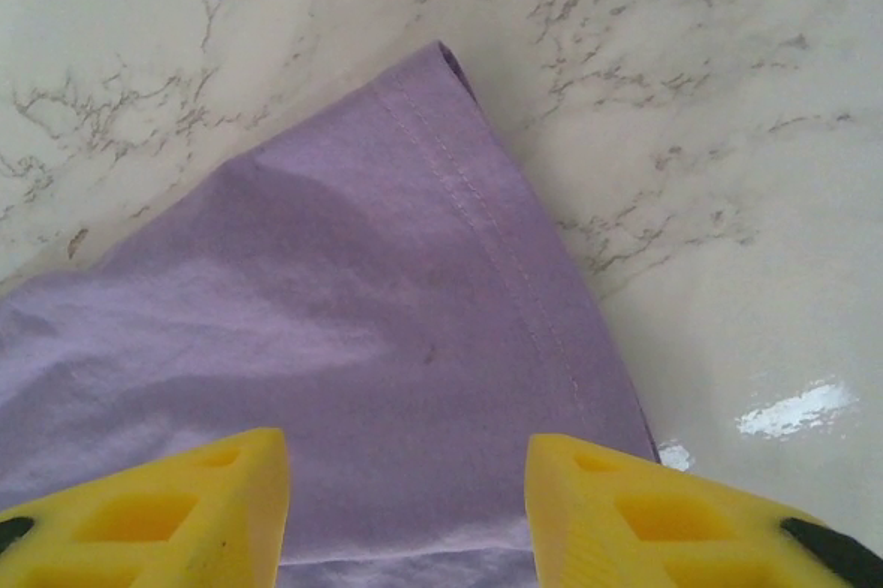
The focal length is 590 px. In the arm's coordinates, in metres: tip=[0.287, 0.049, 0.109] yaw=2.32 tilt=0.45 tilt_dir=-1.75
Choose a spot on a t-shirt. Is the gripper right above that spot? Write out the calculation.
T-shirt: at (346, 320)
Where the gripper would land: (493, 330)
Offset right in the picture ~ -0.050 m
Offset up in the picture ~ 0.000 m
Picture right, in the arm's axes = (cos(yaw), sin(yaw)) = (cos(2.32), sin(2.32)) = (-0.681, 0.732)
Picture up, in the arm's axes = (-sin(yaw), cos(yaw)) = (-0.732, -0.681)
Move = offset right * picture right + offset up * picture up = -0.050 * (-0.681, 0.732) + 0.000 * (-0.732, -0.681) = (0.034, -0.037) m
Goal = tip + move = (0.287, 0.049) + (0.034, -0.037) = (0.321, 0.012) m
Distance to move = sqrt(0.034**2 + (-0.037)**2) = 0.050 m
Lined up (within 0.02 m)? 0.050 >= 0.02, so no
